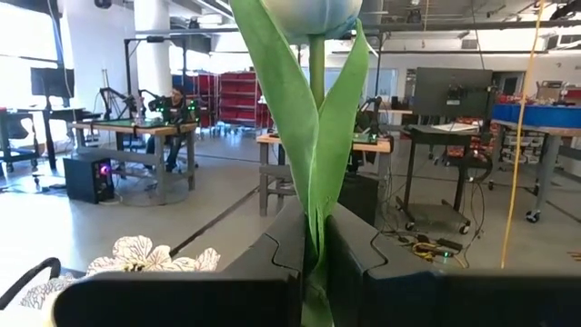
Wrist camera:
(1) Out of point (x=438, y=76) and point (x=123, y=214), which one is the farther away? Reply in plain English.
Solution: In terms of distance to the camera, between point (x=438, y=76) and point (x=123, y=214) the larger belongs to point (x=123, y=214).
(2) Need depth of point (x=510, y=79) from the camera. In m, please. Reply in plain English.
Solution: The z-distance from the camera to point (x=510, y=79) is 4.85 metres.
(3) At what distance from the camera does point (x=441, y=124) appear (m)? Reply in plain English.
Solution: In this image, the depth of point (x=441, y=124) is roughly 2.83 metres.
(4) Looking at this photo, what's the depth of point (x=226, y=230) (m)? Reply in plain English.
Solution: The range from the camera to point (x=226, y=230) is 2.78 metres.
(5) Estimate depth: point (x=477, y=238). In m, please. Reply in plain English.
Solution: Measured from the camera, point (x=477, y=238) is 2.63 metres away.
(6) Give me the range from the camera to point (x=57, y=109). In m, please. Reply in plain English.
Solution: The distance between the lens and point (x=57, y=109) is 3.40 metres.
